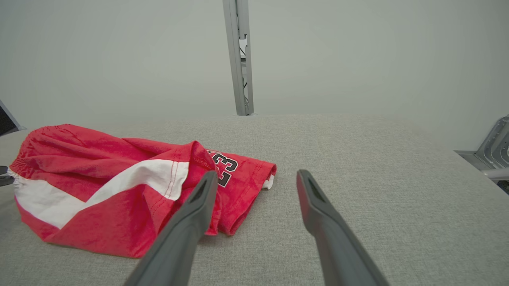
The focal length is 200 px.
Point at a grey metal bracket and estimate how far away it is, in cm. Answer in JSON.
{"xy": [241, 74], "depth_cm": 67.0}
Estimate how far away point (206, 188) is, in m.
0.092
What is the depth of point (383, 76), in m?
0.643
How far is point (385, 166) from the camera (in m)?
0.281
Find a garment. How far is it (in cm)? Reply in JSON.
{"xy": [105, 186], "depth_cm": 20.0}
